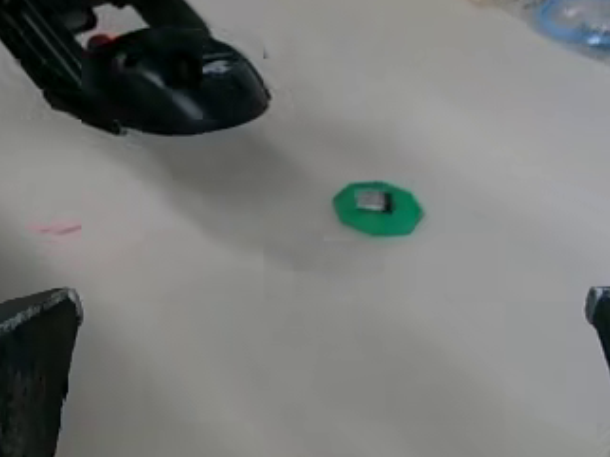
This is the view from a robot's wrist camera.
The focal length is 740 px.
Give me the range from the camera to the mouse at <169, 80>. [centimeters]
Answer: 29.8 cm
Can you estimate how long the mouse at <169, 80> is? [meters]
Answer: 0.070 m
